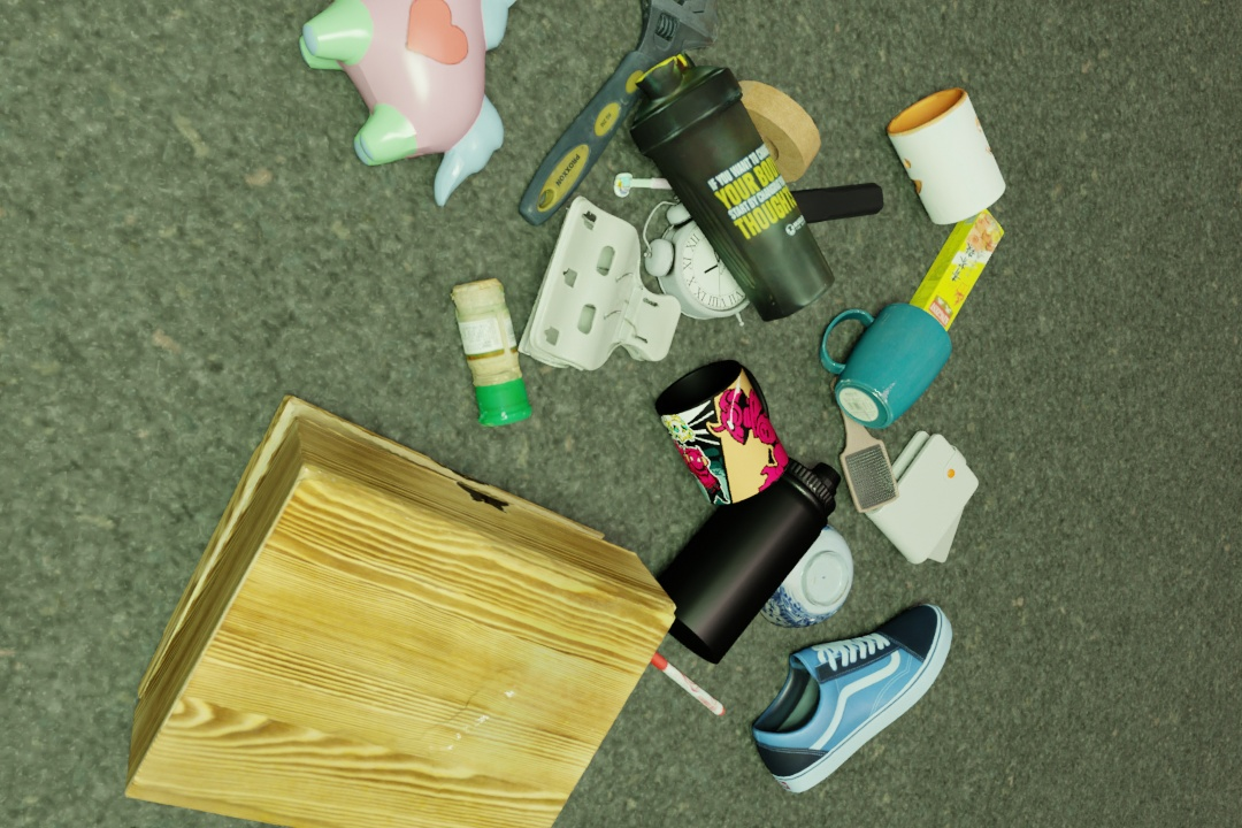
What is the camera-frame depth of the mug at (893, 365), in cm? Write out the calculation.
Edge pixels: (818, 353), (950, 353)
True size across the view ≈ 12.6 cm
Size in pixels = 950 − 818 = 132 px
Focal length ≈ 1060 px
Distance from the camera = focal length × true size ÷ size in pixels = 1060 × 12.6 ÷ 132 = 101.2 cm
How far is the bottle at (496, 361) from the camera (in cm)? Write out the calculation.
Edge pixels: (474, 280), (508, 424)
True size across the view ≈ 11.4 cm
Size in pixels = √((508 − 474)² + (424 − 280)²) = 148 px
Distance from the camera = focal length × true size ÷ size in pixels = 1060 × 11.4 ÷ 148 = 81.6 cm
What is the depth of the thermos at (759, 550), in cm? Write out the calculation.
Edge pixels: (823, 462), (679, 642)
True size across the view ≈ 20.4 cm
Size in pixels = √((823 − 679)² + (642 − 462)²) = 231 px
Distance from the camera = focal length × true size ÷ size in pixels = 1060 × 20.4 ÷ 231 = 93.6 cm
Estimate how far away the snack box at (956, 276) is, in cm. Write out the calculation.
Edge pixels: (990, 212), (930, 314)
True size across the view ≈ 12.2 cm
Size in pixels = √((990 − 930)² + (314 − 212)²) = 118 px
Distance from the camera = focal length × true size ÷ size in pixels = 1060 × 12.2 ÷ 118 = 109.6 cm
